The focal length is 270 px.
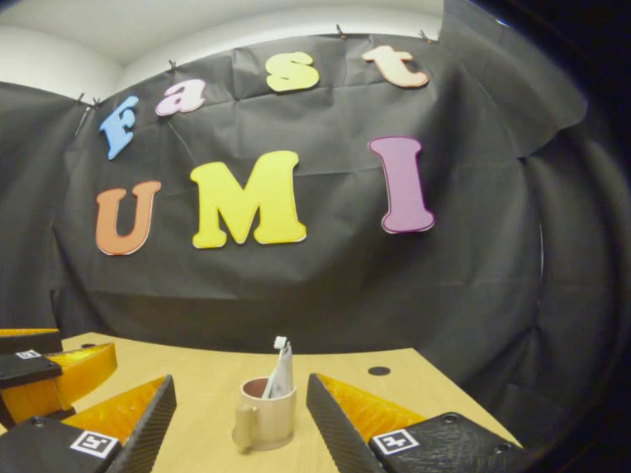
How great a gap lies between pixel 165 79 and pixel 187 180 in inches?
28.73

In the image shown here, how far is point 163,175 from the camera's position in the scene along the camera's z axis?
0.81 m

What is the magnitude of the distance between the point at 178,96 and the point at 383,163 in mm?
898

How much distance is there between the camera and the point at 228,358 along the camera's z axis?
0.64m

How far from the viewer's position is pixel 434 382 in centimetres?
45.8

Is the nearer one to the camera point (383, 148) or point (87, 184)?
point (383, 148)

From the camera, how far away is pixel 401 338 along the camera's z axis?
678 mm

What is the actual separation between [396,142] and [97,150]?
124.6cm

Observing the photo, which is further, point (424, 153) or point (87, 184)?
point (87, 184)

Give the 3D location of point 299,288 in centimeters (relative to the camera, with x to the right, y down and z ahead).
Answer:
(-4.0, 15.6, 69.2)

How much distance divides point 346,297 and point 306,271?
5.35 inches

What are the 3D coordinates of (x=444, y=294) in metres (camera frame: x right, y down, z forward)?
(0.366, 0.162, 0.652)

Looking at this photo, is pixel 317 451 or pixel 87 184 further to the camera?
pixel 87 184

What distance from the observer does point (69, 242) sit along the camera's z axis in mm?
753

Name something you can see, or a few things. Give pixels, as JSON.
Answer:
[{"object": "white toothpaste tube", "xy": [283, 374]}, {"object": "side handle", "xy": [244, 428]}]

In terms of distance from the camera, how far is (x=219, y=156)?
0.80 meters

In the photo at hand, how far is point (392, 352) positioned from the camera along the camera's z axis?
2.200 feet

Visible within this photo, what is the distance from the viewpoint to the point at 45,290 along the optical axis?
67.9 centimetres
